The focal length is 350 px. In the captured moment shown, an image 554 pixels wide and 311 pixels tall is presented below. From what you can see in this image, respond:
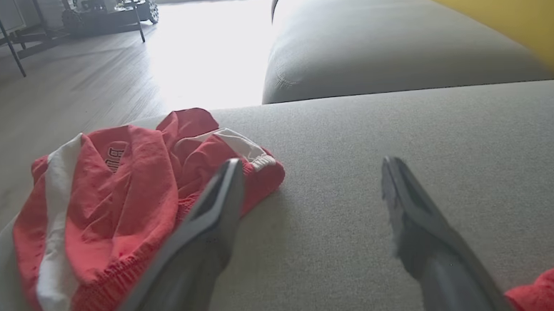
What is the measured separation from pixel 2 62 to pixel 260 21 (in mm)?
1606

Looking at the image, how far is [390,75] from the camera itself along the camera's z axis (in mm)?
631

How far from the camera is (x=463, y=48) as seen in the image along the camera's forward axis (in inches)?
25.23

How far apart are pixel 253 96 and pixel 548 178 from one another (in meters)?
1.212

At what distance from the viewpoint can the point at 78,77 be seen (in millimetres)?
1792

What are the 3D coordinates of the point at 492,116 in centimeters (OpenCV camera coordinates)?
(23.5, -4.1, 36.1)

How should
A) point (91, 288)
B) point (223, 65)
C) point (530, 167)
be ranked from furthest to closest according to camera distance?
1. point (223, 65)
2. point (530, 167)
3. point (91, 288)

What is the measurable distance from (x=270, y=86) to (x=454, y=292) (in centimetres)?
64.7

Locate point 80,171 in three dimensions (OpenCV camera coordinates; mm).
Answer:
(-183, 14, 344)

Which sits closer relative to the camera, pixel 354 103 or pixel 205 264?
pixel 205 264

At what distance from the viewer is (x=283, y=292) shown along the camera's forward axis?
0.235 m

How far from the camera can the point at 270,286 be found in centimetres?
24.0

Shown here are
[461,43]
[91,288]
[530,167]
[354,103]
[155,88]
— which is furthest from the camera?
[155,88]

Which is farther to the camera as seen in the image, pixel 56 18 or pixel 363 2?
pixel 56 18

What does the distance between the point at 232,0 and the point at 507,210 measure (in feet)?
10.567

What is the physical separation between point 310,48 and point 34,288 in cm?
60.1

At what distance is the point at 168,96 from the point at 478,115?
1.326 meters

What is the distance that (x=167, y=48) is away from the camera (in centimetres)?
205.7

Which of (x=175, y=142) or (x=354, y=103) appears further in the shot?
(x=354, y=103)

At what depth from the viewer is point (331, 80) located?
63.9cm

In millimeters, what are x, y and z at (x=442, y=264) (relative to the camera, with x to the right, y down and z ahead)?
(33, 22, 70)

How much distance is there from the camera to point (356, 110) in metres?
0.419

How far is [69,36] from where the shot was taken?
8.163ft
